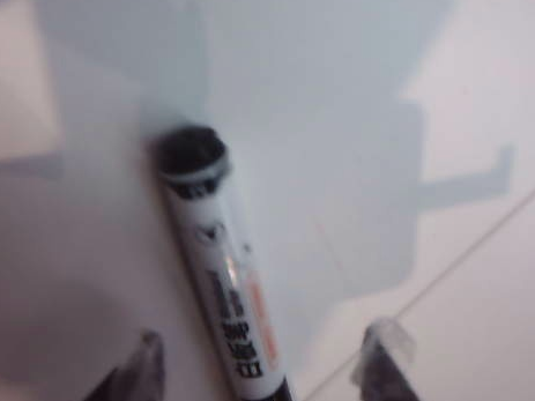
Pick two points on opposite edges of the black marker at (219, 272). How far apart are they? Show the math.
Physical size ≈ 1.6 cm
Edge pixels: (194, 279), (254, 263)
Size in pixels = √((254 - 194)² + (279 - 263)²) = 62 px
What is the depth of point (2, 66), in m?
0.107
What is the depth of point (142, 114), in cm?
12.1
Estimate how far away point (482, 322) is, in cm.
20.1
